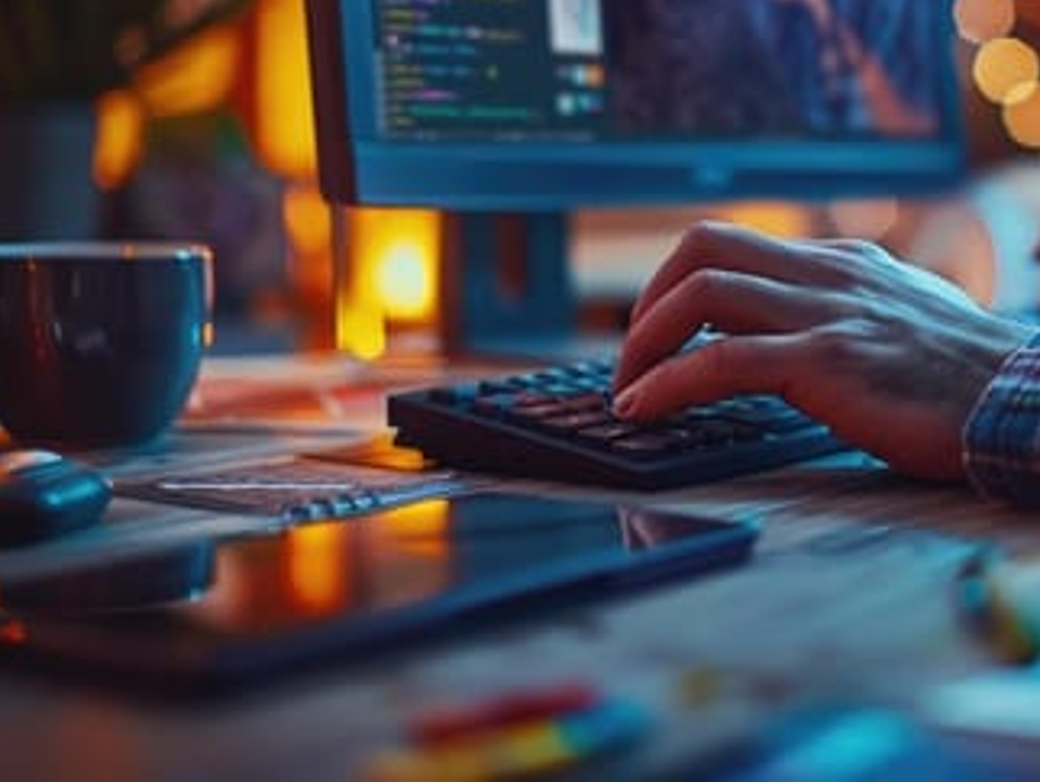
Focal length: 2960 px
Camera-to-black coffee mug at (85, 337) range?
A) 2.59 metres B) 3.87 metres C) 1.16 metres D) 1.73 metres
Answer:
C
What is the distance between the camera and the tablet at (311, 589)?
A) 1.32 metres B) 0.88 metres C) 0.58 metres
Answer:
B
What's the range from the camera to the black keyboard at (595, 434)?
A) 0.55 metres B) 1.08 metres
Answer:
B
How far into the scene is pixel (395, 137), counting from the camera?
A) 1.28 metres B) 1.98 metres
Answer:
A
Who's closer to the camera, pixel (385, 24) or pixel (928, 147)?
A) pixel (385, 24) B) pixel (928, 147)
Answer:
A
